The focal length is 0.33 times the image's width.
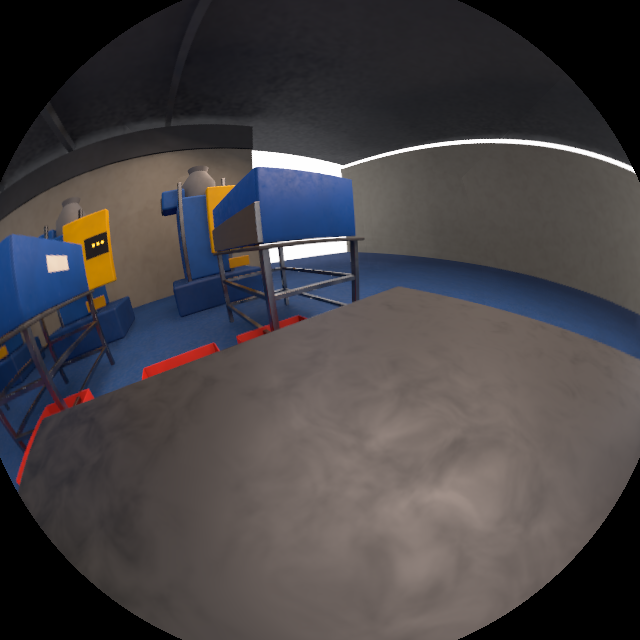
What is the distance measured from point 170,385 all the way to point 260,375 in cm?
13.3

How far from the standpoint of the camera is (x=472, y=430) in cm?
13.5

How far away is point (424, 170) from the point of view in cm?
732.2

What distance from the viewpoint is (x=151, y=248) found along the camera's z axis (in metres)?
4.46

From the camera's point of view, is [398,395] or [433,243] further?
[433,243]

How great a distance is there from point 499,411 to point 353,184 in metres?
13.57

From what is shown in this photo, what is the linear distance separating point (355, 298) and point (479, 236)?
8.62 meters

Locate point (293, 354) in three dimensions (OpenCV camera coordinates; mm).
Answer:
(-37, 49, 292)

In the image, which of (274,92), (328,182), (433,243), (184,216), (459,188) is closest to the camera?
(328,182)

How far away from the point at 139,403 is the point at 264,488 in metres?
0.21

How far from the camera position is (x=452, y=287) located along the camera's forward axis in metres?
3.62

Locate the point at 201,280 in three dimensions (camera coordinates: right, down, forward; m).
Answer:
(-2.032, -0.677, 3.166)

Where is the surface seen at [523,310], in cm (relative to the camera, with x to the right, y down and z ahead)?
(330.4, -15.4, 226.5)

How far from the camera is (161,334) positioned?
2.47 metres

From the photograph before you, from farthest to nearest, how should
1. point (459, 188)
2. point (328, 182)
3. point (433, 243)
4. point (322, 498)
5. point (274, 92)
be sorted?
point (433, 243) → point (459, 188) → point (274, 92) → point (328, 182) → point (322, 498)

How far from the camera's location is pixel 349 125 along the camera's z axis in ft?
19.25

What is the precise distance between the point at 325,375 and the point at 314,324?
15.6 centimetres

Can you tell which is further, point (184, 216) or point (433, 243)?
point (433, 243)

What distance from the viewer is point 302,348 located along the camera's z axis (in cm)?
30.7

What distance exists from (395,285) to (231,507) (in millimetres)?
4194

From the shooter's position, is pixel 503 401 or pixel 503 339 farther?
pixel 503 339

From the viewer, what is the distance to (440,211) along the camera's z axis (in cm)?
763.9

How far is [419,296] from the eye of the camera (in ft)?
1.66
